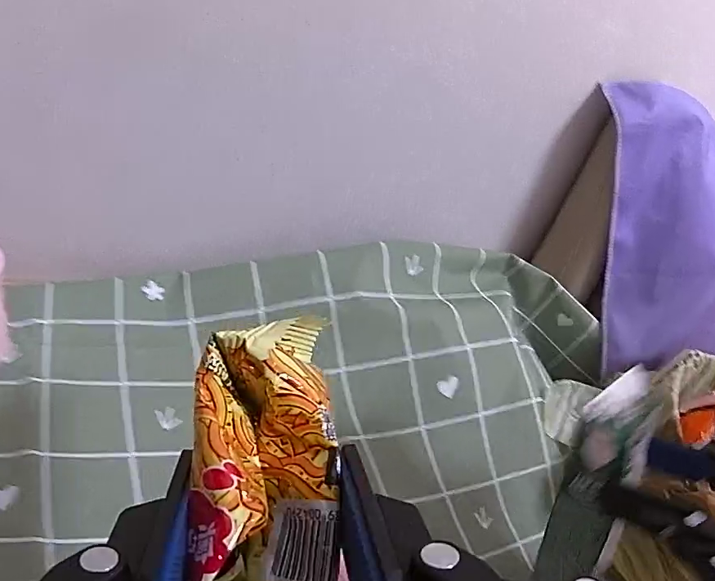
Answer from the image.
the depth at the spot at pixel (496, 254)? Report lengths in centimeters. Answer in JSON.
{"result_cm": 42.5}
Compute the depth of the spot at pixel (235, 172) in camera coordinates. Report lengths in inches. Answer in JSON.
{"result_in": 12.4}
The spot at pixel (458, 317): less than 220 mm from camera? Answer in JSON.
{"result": false}
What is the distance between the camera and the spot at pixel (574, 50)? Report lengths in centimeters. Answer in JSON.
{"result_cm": 35.3}
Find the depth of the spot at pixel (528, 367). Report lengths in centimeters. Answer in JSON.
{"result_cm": 38.0}
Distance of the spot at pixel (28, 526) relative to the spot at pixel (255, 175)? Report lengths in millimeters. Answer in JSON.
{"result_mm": 252}
